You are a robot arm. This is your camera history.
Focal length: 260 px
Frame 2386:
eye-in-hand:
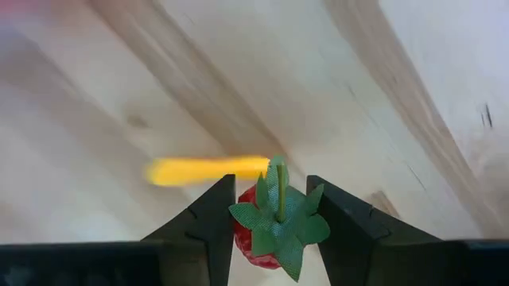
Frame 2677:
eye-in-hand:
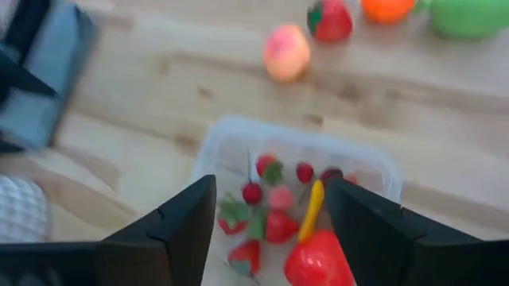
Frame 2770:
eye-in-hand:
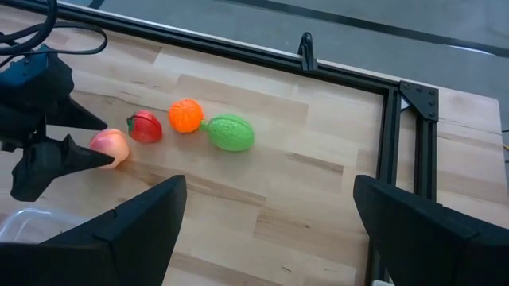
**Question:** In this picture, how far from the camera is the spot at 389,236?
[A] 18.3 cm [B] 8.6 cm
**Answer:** [B]

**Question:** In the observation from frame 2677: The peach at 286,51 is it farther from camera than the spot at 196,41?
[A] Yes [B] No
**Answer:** [B]

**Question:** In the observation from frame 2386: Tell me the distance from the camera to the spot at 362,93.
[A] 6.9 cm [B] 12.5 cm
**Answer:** [B]

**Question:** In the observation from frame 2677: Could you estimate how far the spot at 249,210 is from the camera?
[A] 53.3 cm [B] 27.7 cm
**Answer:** [B]

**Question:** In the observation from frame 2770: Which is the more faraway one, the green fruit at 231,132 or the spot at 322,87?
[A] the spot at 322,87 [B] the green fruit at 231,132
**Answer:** [A]

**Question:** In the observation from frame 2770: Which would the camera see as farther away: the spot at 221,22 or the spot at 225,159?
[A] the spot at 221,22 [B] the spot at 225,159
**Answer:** [A]

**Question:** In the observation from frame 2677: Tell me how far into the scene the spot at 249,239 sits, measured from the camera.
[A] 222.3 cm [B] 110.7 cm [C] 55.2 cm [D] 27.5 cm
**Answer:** [D]

